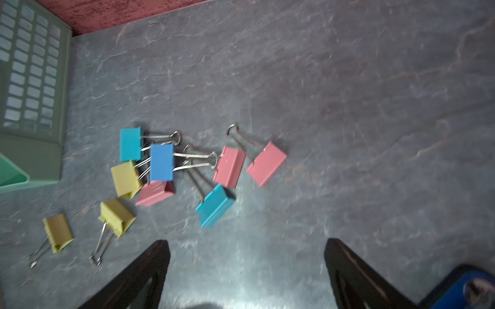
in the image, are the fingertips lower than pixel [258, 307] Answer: No
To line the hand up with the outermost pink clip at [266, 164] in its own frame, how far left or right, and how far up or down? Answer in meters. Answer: Right: 0.028 m / down: 0.031 m
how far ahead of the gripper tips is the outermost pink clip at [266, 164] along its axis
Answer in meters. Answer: Around 0.142 m
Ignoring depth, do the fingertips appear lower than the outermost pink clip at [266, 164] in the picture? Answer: Yes
